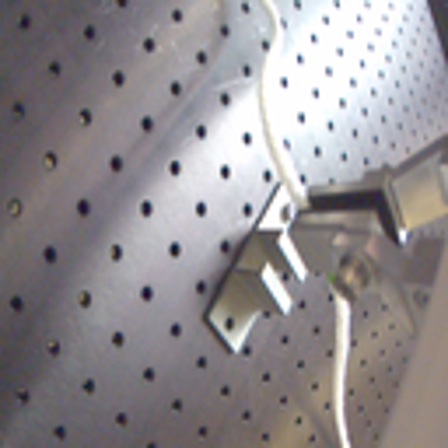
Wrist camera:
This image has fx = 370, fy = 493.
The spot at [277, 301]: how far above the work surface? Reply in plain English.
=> The spot at [277, 301] is 1 inch above the work surface.
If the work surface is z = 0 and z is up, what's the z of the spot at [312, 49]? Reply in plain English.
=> Measured up from the work surface, the spot at [312, 49] is at 0 inches.
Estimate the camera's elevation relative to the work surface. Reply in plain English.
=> The lens's height over the work surface is 7 inches.
